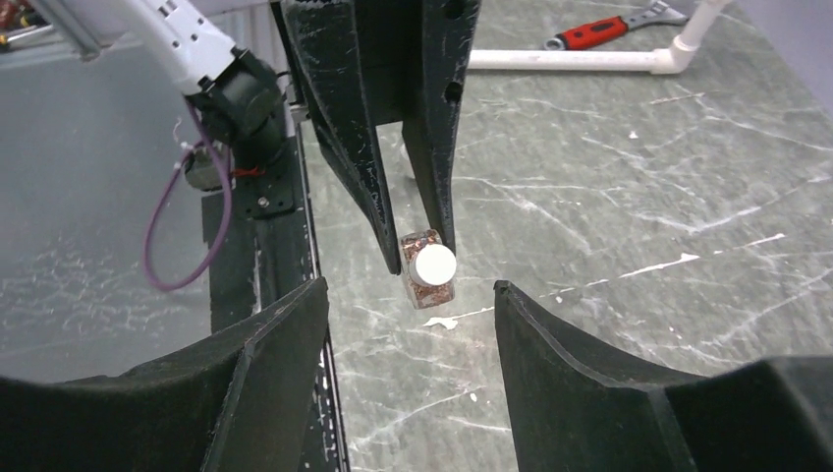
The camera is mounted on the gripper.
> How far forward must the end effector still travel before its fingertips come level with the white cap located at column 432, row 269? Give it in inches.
0.5
